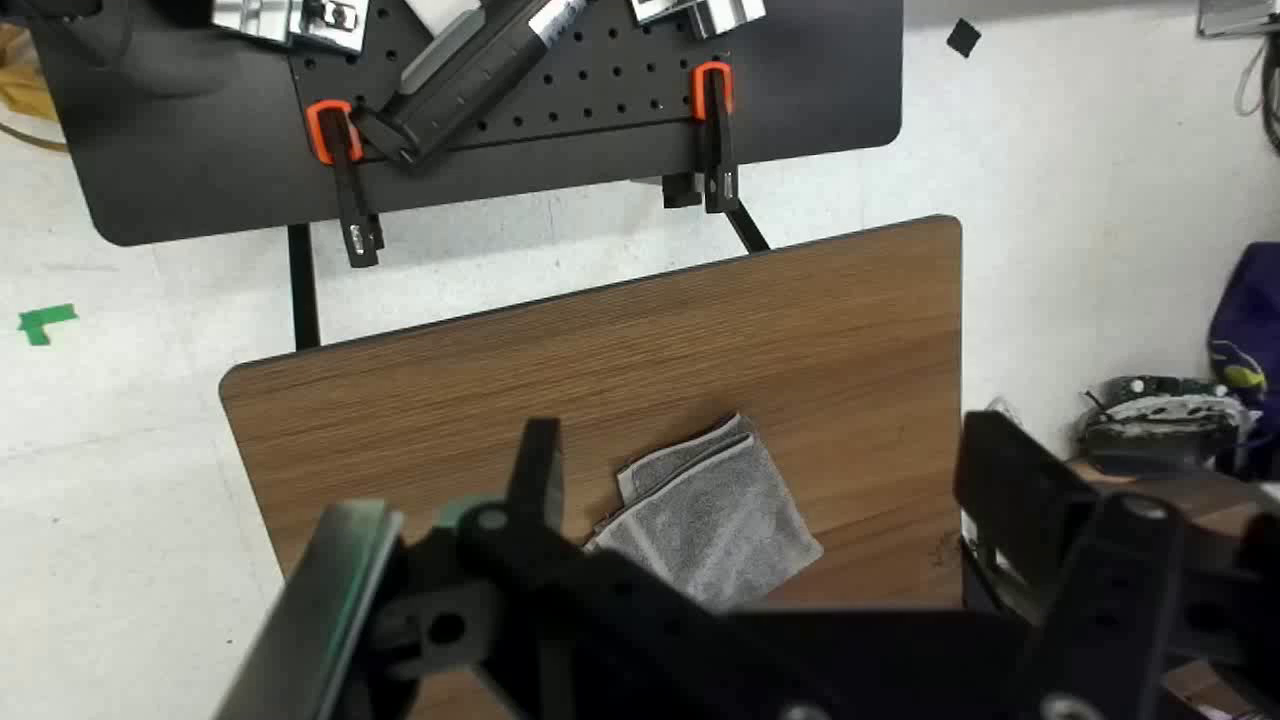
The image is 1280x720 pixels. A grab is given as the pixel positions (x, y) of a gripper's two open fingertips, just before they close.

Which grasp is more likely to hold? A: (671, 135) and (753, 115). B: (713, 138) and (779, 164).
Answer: A

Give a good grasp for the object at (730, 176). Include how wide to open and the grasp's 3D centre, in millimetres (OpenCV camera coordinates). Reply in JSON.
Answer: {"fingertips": [[678, 131], [745, 161]], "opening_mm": 62, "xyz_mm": [56, -171, 579]}

